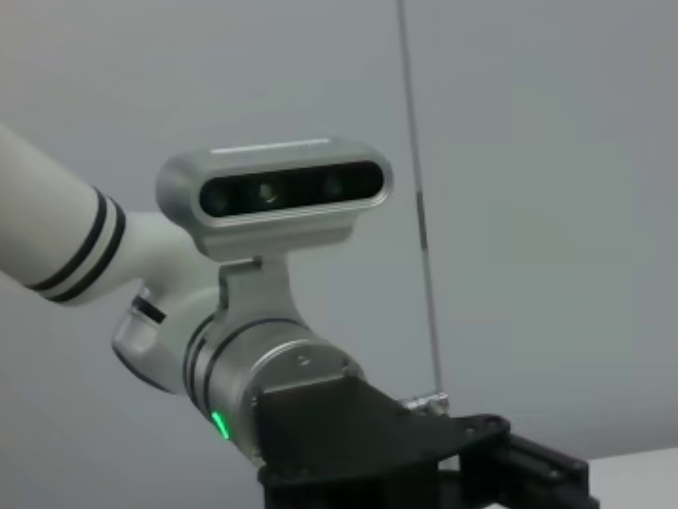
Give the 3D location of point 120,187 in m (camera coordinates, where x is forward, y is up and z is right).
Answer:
(0.828, 0.047, -0.154)

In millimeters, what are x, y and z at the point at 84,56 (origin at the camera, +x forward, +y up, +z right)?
(813, 138, -176)

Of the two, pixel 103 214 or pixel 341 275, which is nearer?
pixel 103 214

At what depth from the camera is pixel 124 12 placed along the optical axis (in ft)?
2.66

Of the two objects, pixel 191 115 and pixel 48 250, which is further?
pixel 191 115

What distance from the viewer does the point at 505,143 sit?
843mm

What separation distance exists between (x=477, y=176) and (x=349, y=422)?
43.0 cm

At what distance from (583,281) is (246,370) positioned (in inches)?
17.18

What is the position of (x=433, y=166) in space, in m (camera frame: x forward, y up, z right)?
(0.842, 0.064, 0.069)

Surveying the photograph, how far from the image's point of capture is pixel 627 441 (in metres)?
0.88

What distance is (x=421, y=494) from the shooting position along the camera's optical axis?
41.9 centimetres

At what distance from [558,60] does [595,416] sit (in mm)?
271

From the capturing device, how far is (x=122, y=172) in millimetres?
827

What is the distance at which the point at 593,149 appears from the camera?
2.778ft

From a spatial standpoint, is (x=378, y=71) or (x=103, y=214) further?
(x=378, y=71)

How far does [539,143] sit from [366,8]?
0.16 meters

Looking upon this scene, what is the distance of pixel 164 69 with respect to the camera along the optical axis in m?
0.82

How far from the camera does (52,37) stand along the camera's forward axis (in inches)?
31.89

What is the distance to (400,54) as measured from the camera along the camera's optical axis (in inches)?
32.59

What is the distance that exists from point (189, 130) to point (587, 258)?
30.8 centimetres

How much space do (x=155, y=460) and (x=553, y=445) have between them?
0.975ft
